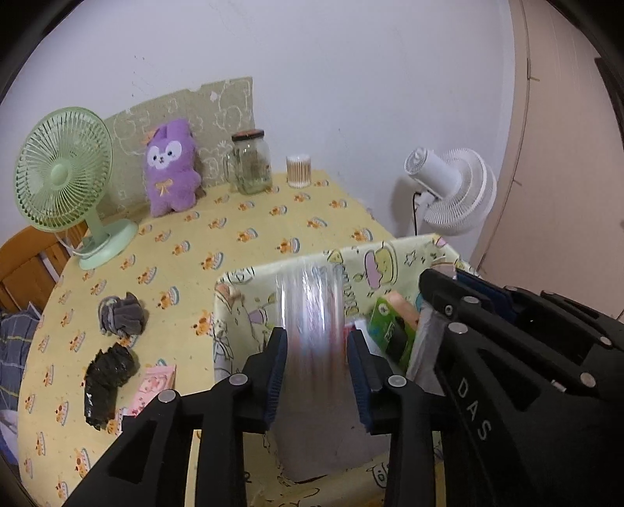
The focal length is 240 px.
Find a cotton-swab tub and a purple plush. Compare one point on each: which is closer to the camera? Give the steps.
Cotton-swab tub: pixel (298, 172), depth ≈ 50.9 cm
Purple plush: pixel (170, 168), depth ≈ 41.2 cm
Comparison: 41.2 < 50.9
Closer to the camera: purple plush
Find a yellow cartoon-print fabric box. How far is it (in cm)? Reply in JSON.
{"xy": [389, 250], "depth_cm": 19.1}
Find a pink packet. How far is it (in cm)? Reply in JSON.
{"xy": [154, 386], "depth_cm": 17.0}
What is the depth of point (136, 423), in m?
0.05
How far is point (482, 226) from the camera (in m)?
0.99
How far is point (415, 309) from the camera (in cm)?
17.8
